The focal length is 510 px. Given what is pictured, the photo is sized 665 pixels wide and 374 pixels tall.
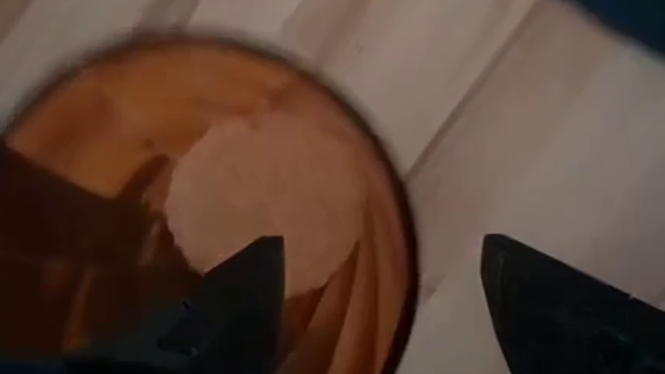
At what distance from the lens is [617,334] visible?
0.209 feet

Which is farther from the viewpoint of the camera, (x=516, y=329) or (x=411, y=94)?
(x=411, y=94)

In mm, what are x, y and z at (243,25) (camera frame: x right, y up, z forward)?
(-45, 82, 254)

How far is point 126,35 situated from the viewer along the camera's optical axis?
0.259 m

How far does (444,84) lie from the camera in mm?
250

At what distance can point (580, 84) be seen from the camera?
0.246 meters

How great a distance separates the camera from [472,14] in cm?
24.7

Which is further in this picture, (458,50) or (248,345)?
(458,50)

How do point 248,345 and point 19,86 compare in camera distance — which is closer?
point 248,345

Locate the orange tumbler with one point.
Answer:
(200, 198)

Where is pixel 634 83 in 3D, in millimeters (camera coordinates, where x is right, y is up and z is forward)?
(150, 52, 244)

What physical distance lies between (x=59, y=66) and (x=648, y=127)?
0.990 ft

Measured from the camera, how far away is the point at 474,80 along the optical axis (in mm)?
249

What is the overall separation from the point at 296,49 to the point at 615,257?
0.193 metres

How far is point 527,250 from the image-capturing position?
96 mm

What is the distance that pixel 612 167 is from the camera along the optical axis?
0.248 meters

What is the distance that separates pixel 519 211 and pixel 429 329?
76 millimetres

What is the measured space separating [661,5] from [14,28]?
32.7 centimetres
